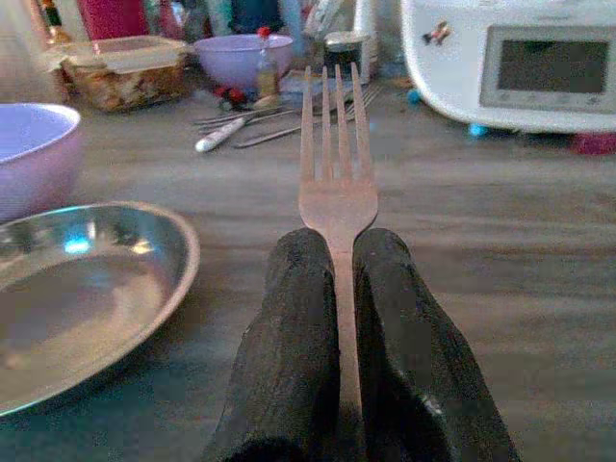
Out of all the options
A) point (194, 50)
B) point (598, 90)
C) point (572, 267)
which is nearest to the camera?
point (572, 267)

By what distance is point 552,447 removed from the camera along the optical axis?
0.135 metres

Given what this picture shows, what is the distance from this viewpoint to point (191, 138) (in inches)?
16.58

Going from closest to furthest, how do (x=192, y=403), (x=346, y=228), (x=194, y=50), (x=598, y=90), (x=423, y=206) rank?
(x=346, y=228)
(x=192, y=403)
(x=423, y=206)
(x=598, y=90)
(x=194, y=50)

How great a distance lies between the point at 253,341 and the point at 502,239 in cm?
22.1

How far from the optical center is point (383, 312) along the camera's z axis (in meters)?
0.066

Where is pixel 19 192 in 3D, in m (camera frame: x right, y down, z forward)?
(-0.166, -0.018, 0.224)

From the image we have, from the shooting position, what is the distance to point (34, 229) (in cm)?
22.7

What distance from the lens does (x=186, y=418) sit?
5.94 inches

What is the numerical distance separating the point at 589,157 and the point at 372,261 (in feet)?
1.193

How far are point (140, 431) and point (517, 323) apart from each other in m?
0.171

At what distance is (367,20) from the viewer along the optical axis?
1.849 feet

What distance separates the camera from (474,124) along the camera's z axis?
1.291 ft

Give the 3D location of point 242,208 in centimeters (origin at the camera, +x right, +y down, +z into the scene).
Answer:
(-4.8, -1.2, 29.0)

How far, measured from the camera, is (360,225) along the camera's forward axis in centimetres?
10.8

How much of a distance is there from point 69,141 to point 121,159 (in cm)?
14.2

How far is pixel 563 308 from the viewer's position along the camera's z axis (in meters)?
0.190

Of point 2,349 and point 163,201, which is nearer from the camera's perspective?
point 2,349

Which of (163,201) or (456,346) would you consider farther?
(163,201)

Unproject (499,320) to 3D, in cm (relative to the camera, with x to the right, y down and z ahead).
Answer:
(9.3, 4.7, 18.5)

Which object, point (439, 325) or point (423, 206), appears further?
point (423, 206)

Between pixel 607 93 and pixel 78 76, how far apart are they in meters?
0.554

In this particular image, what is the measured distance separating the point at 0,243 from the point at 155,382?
13.7 cm
